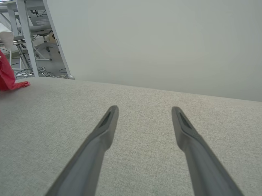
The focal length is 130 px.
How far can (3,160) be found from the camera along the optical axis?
21.3 cm

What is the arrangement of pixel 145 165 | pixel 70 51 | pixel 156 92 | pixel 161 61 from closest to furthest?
pixel 145 165 → pixel 156 92 → pixel 161 61 → pixel 70 51

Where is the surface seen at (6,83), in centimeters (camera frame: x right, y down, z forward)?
(-35.3, -4.2, 39.1)

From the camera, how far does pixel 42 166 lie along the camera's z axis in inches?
7.71

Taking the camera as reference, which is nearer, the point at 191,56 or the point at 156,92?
the point at 156,92

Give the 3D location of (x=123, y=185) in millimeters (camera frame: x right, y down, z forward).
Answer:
(-9, 108, 163)

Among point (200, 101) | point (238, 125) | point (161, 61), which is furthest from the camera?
point (161, 61)

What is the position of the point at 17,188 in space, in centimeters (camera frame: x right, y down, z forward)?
(-14.8, 11.7, 17.4)

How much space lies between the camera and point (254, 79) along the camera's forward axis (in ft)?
1.380

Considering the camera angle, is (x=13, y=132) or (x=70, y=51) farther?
(x=70, y=51)

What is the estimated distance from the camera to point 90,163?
0.215ft

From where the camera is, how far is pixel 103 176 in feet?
0.576

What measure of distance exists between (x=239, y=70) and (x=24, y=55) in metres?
1.744

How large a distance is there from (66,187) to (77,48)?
2.542 ft

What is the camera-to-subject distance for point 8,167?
20.1 centimetres

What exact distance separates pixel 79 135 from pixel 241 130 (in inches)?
11.28

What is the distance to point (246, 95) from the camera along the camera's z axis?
45.5cm

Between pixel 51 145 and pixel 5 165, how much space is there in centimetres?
6.6

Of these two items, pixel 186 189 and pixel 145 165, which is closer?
pixel 186 189

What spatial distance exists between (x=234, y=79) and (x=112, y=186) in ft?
1.704

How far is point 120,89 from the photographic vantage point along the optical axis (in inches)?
15.48

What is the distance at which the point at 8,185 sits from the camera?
179 millimetres

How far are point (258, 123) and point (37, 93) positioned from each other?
0.542 meters
